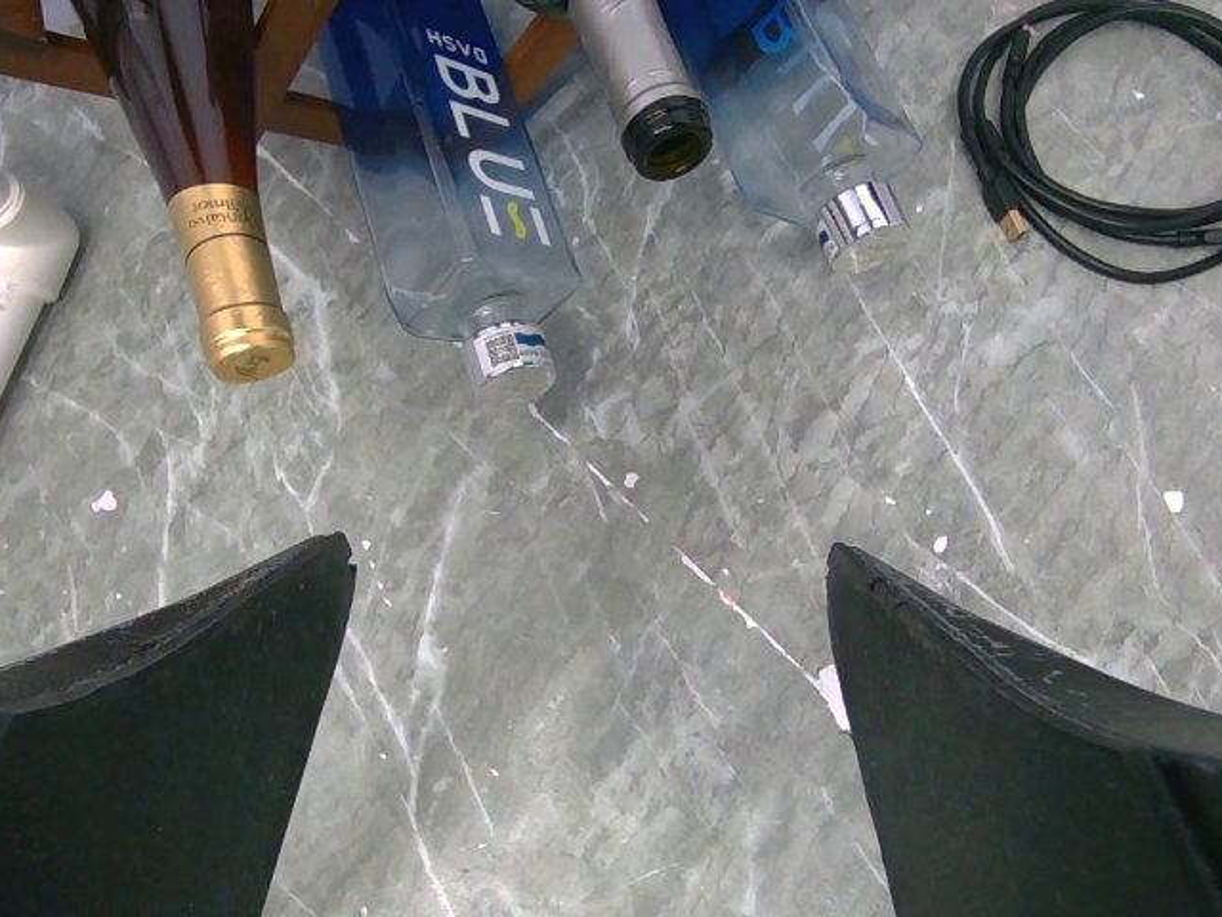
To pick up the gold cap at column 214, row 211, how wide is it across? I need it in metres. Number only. 0.026
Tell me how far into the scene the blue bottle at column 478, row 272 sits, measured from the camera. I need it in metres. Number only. 0.310
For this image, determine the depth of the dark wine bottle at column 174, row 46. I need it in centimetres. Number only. 28.6
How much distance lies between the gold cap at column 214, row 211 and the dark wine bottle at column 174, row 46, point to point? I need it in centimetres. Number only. 6.6
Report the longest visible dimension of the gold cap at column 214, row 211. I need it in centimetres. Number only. 6.7
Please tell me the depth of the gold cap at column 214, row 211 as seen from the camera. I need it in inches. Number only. 10.8
